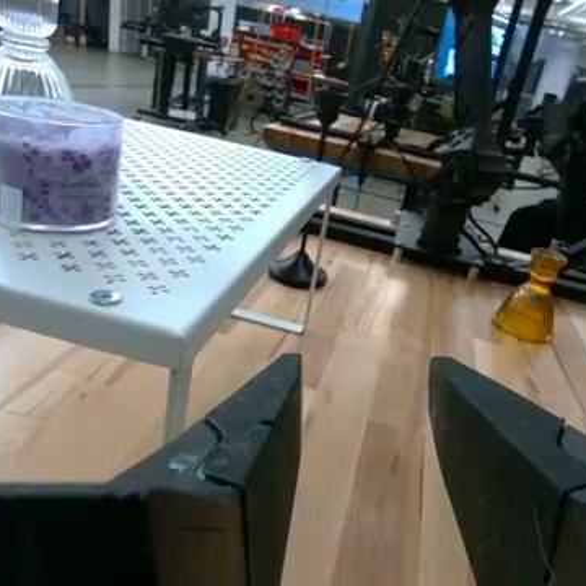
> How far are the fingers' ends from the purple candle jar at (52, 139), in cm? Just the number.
16.2
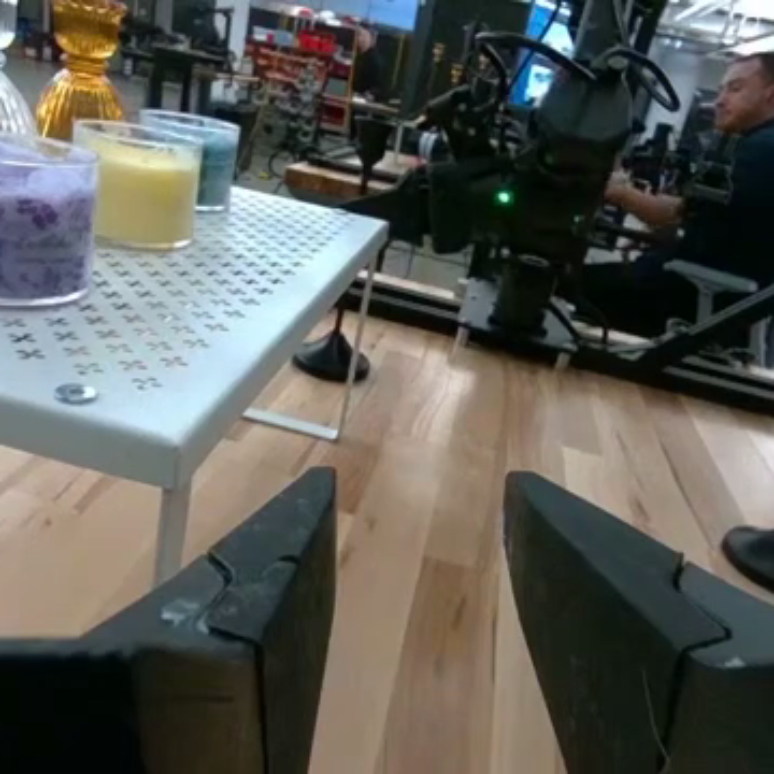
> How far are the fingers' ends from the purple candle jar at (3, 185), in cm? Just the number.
17.2
